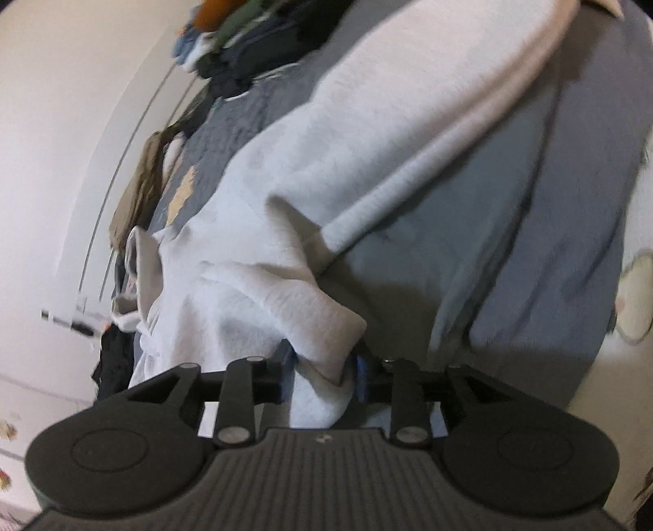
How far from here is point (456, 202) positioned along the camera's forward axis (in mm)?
153

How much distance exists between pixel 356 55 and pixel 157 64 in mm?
1726

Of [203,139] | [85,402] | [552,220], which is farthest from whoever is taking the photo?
[85,402]

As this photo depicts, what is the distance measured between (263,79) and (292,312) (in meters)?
0.606

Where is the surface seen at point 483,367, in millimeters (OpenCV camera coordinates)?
(79, 46, 130)

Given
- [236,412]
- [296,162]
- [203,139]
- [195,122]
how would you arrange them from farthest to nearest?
[195,122], [203,139], [296,162], [236,412]

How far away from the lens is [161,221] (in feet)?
3.189

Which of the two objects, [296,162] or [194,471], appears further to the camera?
[296,162]

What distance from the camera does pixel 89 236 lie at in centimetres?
143.6

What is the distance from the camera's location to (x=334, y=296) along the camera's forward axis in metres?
0.196

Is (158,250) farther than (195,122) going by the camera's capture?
No

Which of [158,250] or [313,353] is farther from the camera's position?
[158,250]

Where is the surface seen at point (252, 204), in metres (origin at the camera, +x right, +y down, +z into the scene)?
(-0.068, -0.068, 0.285)

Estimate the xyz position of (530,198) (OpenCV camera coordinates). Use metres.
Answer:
(0.107, -0.039, 0.127)

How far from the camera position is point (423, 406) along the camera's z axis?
0.068m

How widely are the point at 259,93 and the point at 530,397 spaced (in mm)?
612

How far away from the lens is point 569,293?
4.20 inches

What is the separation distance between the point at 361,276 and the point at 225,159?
0.436m

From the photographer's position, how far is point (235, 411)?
0.213ft

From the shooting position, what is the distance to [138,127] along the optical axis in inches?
52.23

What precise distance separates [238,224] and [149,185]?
4.168ft

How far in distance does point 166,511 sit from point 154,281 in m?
0.499

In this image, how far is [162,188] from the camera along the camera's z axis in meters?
1.284
